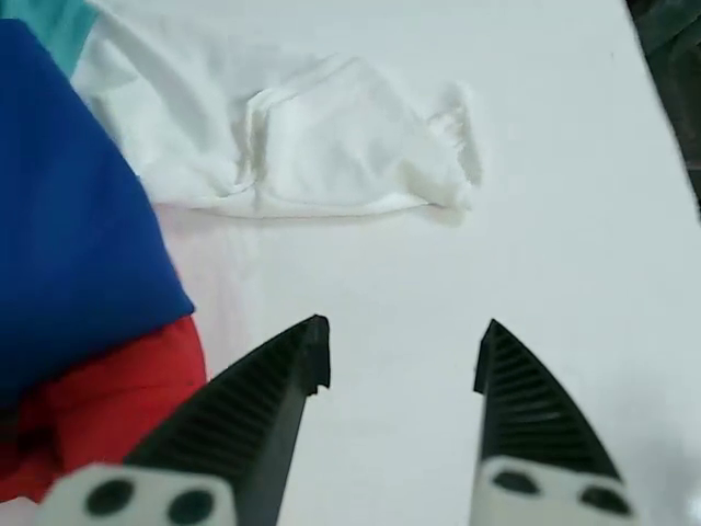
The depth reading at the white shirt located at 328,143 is 29.9 cm.
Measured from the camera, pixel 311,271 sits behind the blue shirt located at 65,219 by 9.3 cm.
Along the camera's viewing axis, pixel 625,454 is 31.7 cm out.
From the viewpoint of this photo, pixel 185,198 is 25.9 cm away.
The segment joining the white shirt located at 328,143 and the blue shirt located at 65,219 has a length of 15.7 cm.
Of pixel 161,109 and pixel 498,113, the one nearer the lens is pixel 161,109.
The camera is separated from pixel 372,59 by 33.4 cm.
